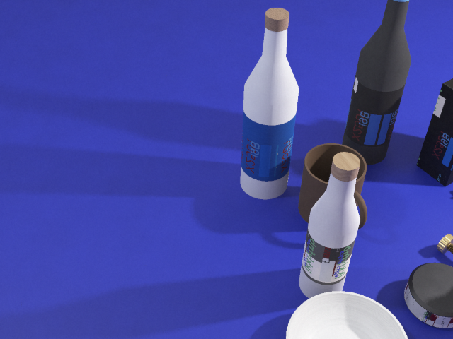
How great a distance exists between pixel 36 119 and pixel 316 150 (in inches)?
20.05

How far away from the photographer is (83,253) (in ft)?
2.796

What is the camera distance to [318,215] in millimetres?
708

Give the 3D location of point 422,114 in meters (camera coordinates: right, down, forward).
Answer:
(0.359, -0.102, 1.094)

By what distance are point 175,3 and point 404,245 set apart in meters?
0.799

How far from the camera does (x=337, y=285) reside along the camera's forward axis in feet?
2.558

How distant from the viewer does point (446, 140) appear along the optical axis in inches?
36.05

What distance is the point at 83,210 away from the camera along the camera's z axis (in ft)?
2.994

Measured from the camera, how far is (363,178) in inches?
33.14

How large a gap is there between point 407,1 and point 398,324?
430 millimetres

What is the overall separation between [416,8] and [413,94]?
344mm

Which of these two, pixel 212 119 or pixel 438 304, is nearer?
pixel 438 304

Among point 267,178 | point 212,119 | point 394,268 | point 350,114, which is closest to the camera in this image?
point 394,268

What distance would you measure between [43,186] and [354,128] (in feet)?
1.654

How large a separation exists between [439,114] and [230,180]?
337mm

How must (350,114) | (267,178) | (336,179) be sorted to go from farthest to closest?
1. (350,114)
2. (267,178)
3. (336,179)

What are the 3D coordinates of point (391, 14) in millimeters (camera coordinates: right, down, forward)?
(229, -215, 830)

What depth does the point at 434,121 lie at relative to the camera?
3.026 feet

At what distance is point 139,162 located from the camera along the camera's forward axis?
992 mm

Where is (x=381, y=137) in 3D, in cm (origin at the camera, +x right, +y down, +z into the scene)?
(24.7, -5.1, 95.4)

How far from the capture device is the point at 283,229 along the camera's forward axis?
0.890m

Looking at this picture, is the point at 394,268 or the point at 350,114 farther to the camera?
the point at 350,114

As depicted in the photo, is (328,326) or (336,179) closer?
(336,179)
